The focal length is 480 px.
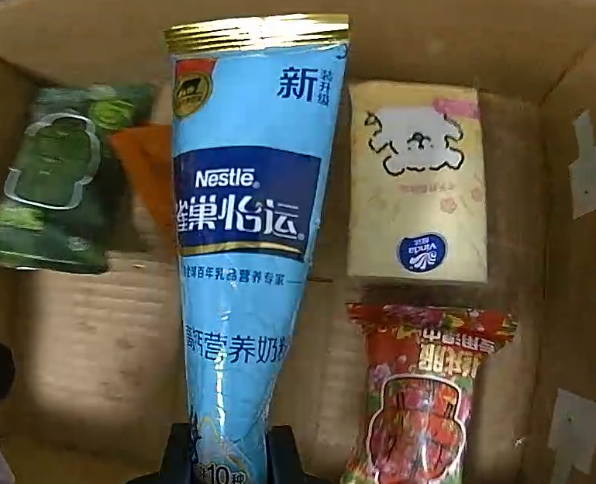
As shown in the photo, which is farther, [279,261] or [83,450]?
[83,450]

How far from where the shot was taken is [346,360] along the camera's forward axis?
0.810 ft

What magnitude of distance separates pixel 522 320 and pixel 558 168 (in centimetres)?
8.4

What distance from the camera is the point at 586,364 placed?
18.5 cm

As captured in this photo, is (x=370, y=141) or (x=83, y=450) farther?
(x=83, y=450)

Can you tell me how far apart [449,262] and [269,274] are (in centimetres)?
13.0

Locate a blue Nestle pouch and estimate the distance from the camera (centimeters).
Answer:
(249,225), 9.2 centimeters

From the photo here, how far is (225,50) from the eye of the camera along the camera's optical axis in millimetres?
97

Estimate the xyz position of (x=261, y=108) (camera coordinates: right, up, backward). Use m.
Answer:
(-0.007, 0.027, -0.093)

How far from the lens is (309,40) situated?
0.094m

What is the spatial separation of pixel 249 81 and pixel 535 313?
0.693ft

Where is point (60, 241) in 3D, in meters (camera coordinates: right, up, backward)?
(-0.121, 0.003, -0.226)

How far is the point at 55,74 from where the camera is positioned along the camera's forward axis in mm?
266

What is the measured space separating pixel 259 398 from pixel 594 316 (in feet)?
0.559

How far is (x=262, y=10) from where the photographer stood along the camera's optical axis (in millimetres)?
213

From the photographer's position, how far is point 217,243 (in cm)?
9.3

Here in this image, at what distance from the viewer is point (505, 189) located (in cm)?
24.9

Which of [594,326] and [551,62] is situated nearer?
[594,326]
